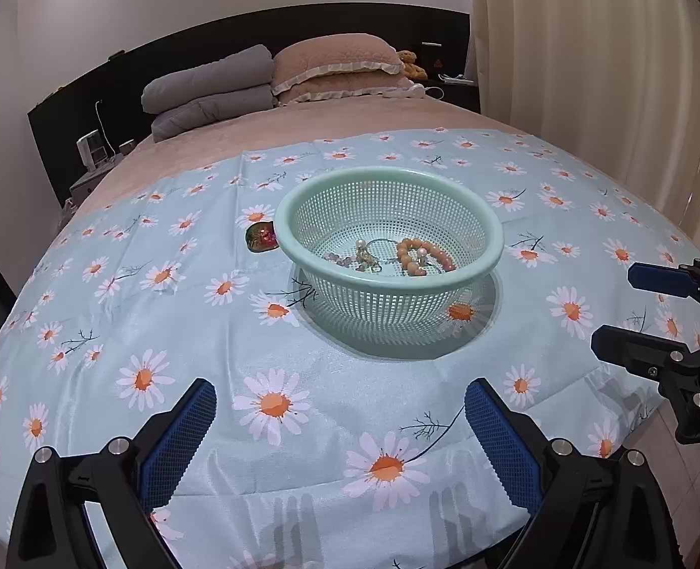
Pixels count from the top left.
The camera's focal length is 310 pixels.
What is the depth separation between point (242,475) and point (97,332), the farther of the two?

How much farther point (97,332) is than point (242,475) from the camera: 9.2 cm.

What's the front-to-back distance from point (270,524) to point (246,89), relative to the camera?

The camera's distance to point (246,89) is greater than its distance to point (270,524) by 100.5 cm.

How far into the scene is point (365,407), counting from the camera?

The distance from the camera to point (365,407) is 22.0 cm.

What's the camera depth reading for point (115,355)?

The estimated depth of point (115,355) from the camera is 24.9 cm.

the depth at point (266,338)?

The camera is separated from point (266,338) by 26.3 cm.

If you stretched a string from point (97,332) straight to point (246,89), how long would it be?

Measured in 3D, the distance from point (97,332) to point (246,89) is 131.9 cm.

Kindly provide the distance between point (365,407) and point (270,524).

The actual distance between point (365,407) and point (270,524) is close to 11.4 cm.

